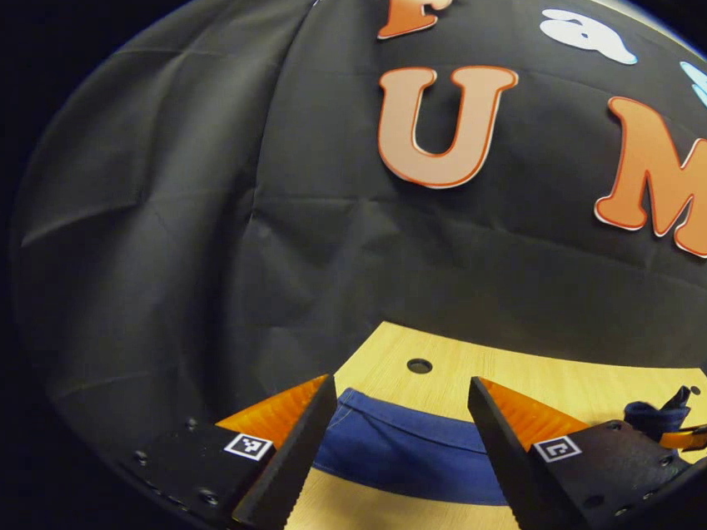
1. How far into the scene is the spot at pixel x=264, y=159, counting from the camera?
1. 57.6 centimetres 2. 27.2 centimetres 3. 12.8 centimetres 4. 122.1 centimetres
1
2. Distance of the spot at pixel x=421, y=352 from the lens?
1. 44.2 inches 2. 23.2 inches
2
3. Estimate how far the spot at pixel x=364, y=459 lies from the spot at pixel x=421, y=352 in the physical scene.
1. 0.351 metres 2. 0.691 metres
1
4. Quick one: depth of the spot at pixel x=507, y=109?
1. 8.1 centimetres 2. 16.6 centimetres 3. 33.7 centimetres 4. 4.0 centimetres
3
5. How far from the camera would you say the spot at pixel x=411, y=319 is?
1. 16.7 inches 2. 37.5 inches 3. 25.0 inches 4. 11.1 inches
3
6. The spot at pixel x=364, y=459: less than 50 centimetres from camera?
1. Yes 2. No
1
